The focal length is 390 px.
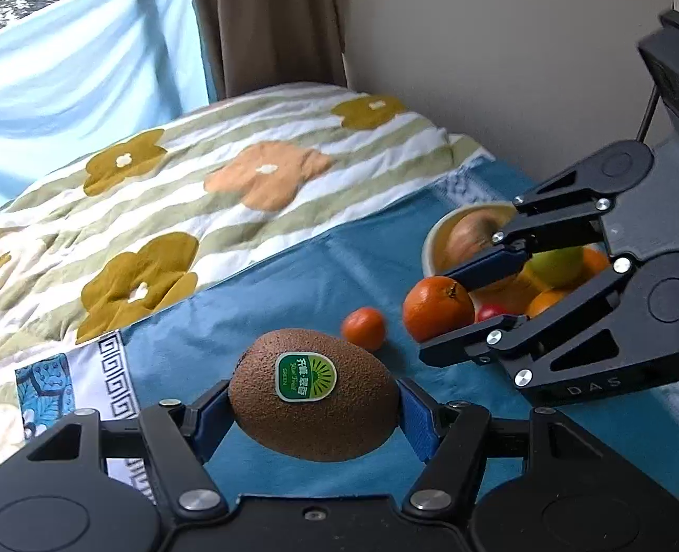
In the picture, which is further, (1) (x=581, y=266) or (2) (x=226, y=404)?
(1) (x=581, y=266)

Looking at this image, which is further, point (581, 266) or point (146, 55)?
point (146, 55)

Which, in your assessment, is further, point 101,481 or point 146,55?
point 146,55

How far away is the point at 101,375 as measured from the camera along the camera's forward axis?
0.307 meters

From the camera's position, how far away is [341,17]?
1282mm

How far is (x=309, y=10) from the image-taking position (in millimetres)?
1265

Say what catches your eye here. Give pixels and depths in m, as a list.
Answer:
- teal cloth (280, 279): 0.381 m
- brown kiwi (315, 393): 0.123 m
- pale bowl (435, 245): 0.361 m
- small mandarin (363, 327): 0.305 m
- orange (438, 308): 0.186 m
- flowered quilt (112, 207): 0.835 m

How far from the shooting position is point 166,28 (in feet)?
3.830

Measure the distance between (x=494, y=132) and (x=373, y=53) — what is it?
0.561 meters

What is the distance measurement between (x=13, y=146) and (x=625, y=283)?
1.665 m

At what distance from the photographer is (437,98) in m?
1.154

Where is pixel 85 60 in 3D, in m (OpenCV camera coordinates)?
(-0.900, -0.807, 1.044)

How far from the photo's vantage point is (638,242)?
0.120 meters

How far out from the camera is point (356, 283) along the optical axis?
37.4 cm

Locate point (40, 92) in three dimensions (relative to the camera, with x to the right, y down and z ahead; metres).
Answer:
(-1.062, -0.690, 0.993)

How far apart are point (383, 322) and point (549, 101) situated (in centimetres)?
87.3

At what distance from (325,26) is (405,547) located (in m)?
1.608

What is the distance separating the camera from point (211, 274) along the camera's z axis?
2.133ft
